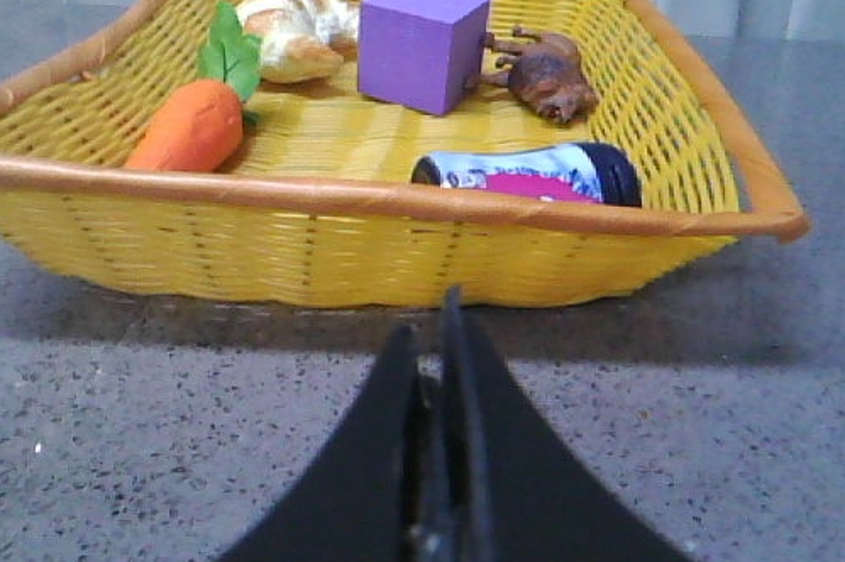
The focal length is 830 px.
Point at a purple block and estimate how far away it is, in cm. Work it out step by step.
Pixel: (420, 29)
Endpoints: (360, 37), (482, 55)
Apparent size = √((482 − 360)² + (55 − 37)²) = 123 px
Physical size ≈ 7.6 cm
Distance = focal length × physical size ÷ apparent size = 830 × 7.6 ÷ 123 = 51.3 cm
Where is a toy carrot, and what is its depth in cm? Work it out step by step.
Pixel: (195, 127)
Endpoints: (181, 87), (242, 122)
Apparent size = √((242 − 181)² + (122 − 87)²) = 70 px
Physical size ≈ 3.4 cm
Distance = focal length × physical size ÷ apparent size = 830 × 3.4 ÷ 70 = 40.3 cm
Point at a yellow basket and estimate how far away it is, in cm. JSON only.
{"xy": [315, 220], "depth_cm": 25.5}
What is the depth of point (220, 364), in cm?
27.6
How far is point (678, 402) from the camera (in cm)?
26.6
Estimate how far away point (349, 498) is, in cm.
7.3
